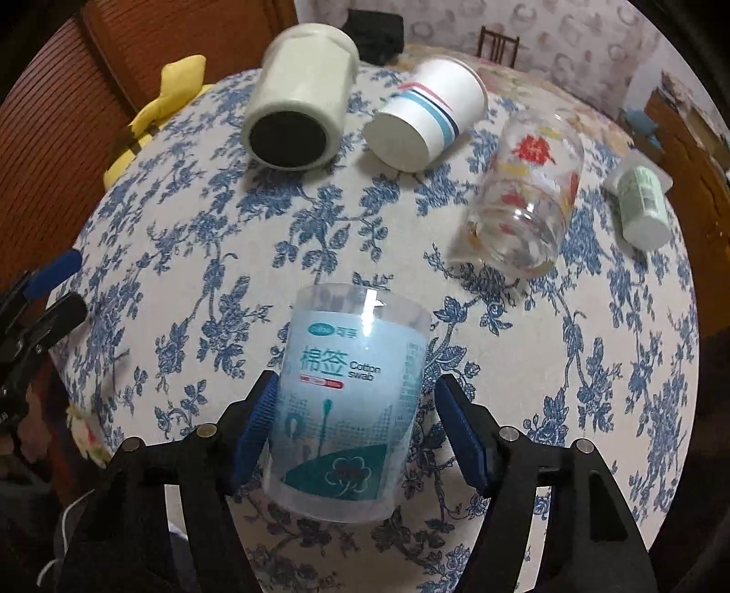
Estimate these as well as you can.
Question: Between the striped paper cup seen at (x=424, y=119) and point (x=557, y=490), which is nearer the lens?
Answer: point (x=557, y=490)

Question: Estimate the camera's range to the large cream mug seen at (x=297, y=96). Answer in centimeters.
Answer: 12.8 centimeters

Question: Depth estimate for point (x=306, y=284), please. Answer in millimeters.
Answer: 154 millimeters

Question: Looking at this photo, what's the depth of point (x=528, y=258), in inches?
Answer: 4.9 inches

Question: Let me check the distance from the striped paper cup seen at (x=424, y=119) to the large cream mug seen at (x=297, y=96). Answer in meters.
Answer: 0.076 meters

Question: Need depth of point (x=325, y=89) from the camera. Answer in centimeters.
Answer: 14.0 centimeters

